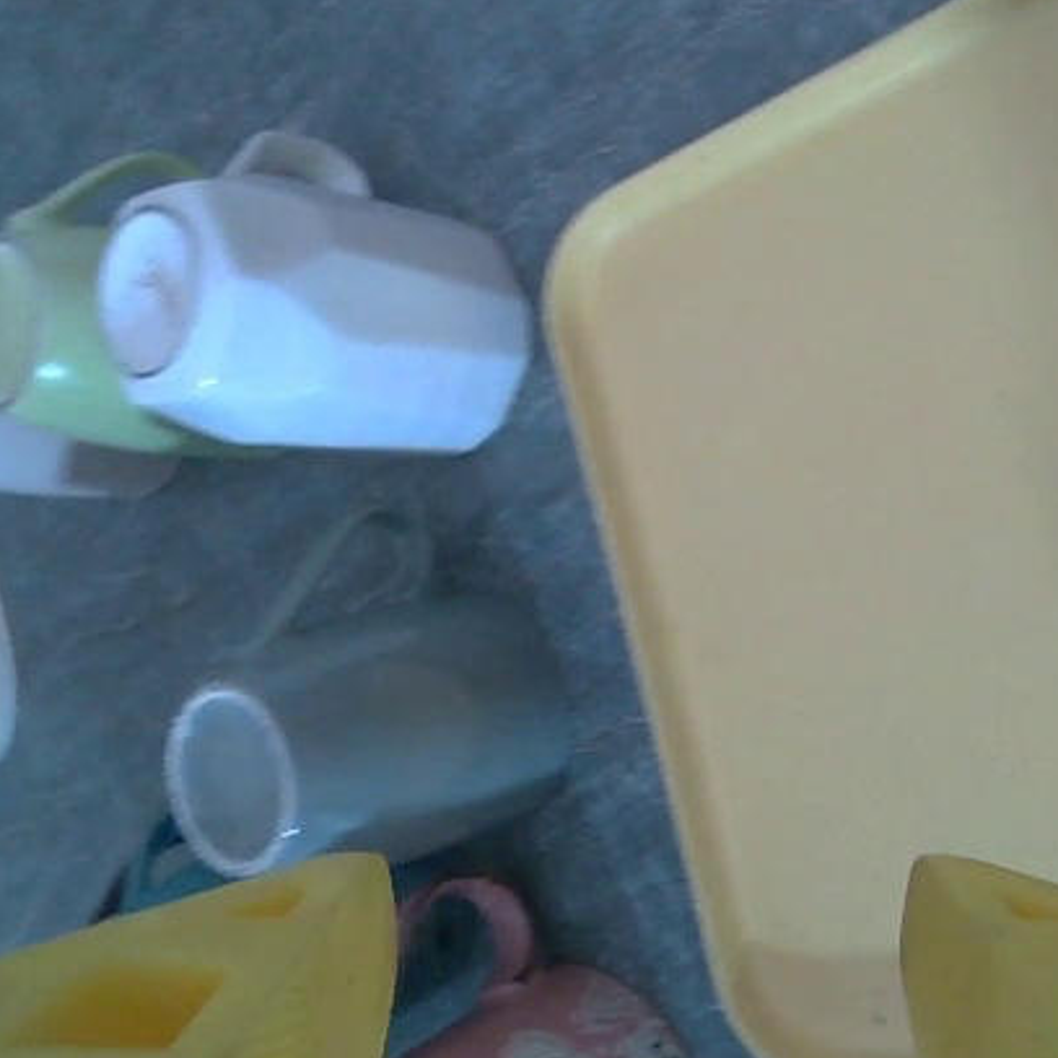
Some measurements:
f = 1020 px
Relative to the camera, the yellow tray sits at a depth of 26 centimeters.
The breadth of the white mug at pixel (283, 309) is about 12 centimeters.
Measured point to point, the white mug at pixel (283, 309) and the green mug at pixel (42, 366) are 11 centimeters apart.
